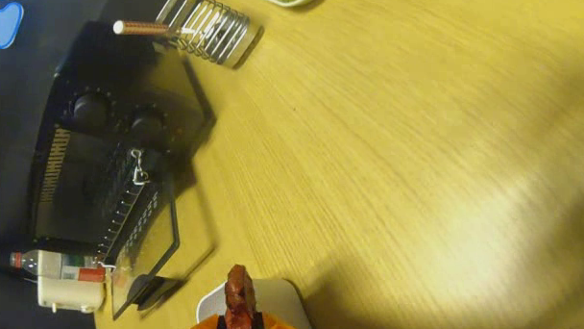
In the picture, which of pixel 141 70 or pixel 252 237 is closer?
pixel 252 237

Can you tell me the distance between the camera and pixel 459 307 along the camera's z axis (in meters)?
0.115

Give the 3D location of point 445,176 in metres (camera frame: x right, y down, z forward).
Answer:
(0.080, 0.005, 0.145)

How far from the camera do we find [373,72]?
19.6 centimetres

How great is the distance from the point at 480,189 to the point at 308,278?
0.121 meters

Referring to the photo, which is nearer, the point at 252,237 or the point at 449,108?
the point at 449,108

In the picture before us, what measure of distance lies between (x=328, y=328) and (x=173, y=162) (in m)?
0.286

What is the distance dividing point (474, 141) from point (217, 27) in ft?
0.950

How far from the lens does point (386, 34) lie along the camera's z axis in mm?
194

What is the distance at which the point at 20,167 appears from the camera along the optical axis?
586 millimetres

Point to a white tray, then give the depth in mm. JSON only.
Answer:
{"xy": [280, 299], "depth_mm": 170}

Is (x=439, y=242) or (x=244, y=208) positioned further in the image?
(x=244, y=208)

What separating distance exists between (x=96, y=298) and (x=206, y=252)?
492mm

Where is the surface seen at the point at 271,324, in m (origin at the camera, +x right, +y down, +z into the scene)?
(-0.006, 0.076, 0.114)

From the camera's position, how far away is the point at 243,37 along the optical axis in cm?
30.6

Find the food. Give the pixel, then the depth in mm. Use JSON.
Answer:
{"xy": [240, 310], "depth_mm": 111}

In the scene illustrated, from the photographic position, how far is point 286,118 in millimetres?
250

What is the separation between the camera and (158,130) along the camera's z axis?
0.304m

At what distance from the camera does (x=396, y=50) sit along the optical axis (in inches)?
7.31
